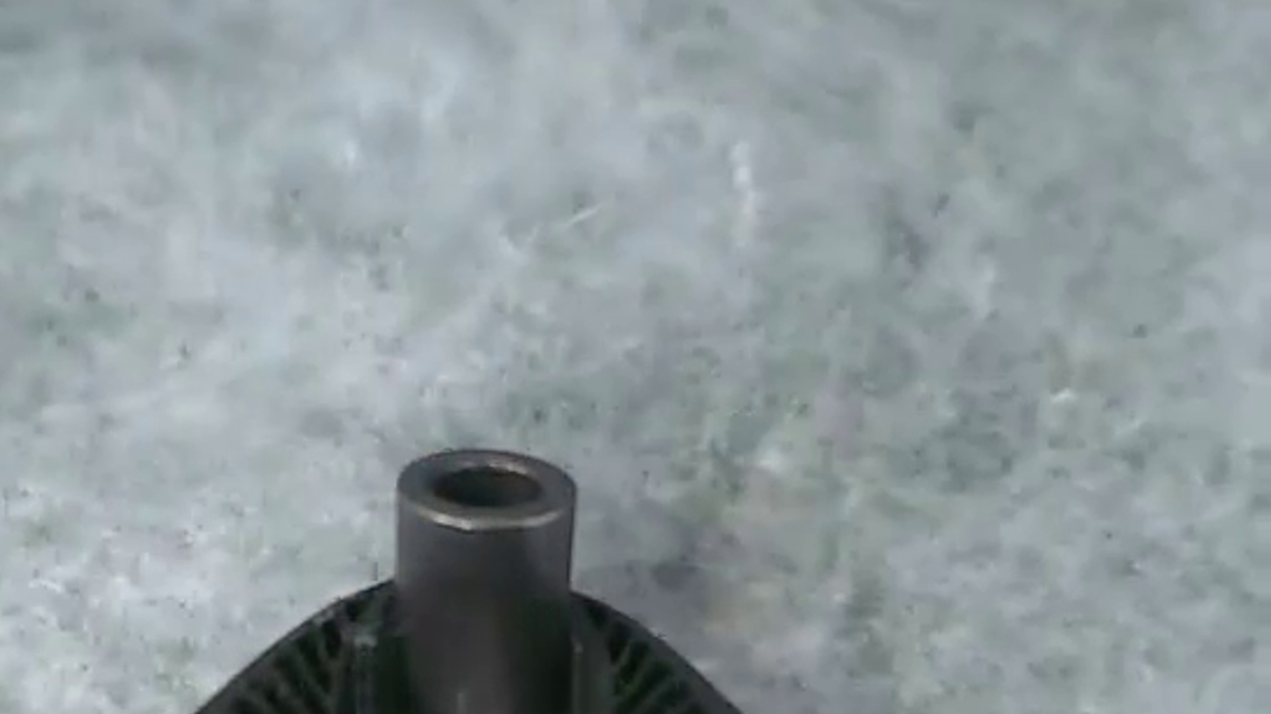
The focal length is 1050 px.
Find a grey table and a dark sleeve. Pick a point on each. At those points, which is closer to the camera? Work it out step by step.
Grey table: pixel (901, 241), depth ≈ 13.1 cm
Dark sleeve: pixel (483, 556), depth ≈ 10.4 cm
Comparison: 10.4 < 13.1
Closer: dark sleeve
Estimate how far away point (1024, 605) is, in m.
0.140
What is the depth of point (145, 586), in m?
0.134
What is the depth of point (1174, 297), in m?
0.134
